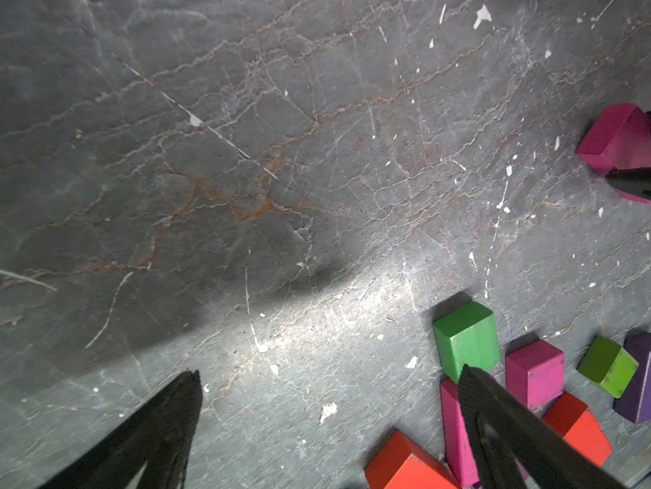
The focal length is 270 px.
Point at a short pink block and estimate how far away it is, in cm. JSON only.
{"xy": [533, 364], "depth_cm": 16.6}
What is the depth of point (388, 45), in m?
0.120
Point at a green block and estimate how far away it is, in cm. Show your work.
Pixel: (466, 331)
Endpoints: (438, 347), (496, 335)
Size in the image = sqrt((496 - 438)^2 + (347 - 335)^2) = 59 px
True size: about 3.2 cm
Distance = focal length * true size / size in the image = 270 * 3.2 / 59 = 14.6 cm
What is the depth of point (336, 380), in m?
0.142
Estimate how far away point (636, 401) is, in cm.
21.0
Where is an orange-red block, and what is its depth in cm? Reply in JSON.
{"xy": [403, 467], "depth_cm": 14.5}
